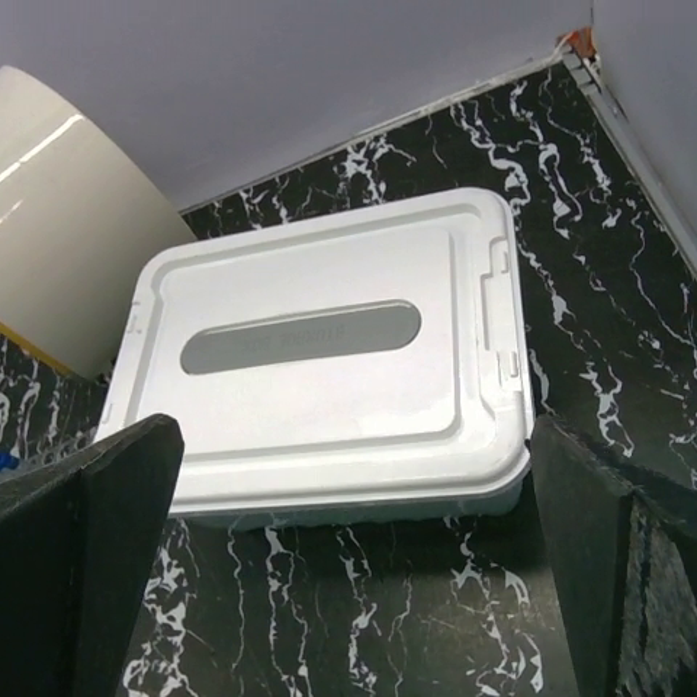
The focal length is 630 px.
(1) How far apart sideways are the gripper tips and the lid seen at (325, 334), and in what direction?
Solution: I'd say 2.7 centimeters left.
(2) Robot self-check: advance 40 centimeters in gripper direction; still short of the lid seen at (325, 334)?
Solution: no
